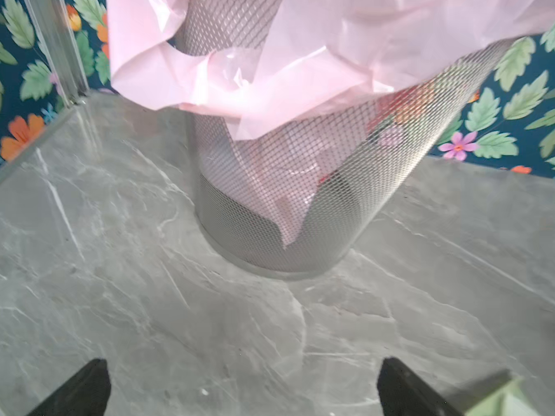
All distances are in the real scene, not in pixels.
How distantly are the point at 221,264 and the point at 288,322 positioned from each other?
0.091 meters

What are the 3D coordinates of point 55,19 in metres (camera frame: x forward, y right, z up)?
(0.414, -0.357, 0.285)

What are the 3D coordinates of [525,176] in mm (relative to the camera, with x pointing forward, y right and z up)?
(534, 426, 50)

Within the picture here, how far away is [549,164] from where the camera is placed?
1.857 ft

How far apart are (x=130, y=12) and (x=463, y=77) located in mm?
192

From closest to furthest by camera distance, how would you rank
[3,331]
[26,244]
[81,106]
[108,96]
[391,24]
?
1. [391,24]
2. [3,331]
3. [26,244]
4. [81,106]
5. [108,96]

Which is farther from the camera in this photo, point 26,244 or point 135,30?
point 26,244

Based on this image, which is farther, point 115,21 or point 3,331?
point 3,331

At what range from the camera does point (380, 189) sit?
9.82 inches

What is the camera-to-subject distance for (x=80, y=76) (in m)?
0.480

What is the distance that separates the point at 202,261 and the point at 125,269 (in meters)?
0.080

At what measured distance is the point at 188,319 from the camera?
0.254 metres

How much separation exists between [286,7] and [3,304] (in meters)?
0.321

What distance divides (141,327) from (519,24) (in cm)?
30.3

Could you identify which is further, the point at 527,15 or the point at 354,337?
the point at 354,337

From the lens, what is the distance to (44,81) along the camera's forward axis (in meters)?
0.432

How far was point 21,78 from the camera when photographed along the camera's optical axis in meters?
0.393

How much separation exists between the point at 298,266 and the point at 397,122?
0.158 meters

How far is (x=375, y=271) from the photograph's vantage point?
33.5cm

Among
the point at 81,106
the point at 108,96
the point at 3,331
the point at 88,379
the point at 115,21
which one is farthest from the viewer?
the point at 108,96

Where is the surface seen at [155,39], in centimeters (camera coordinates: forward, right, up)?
(13.1, -6.0, 7.7)

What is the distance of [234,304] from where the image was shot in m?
0.272

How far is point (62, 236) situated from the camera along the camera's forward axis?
280mm
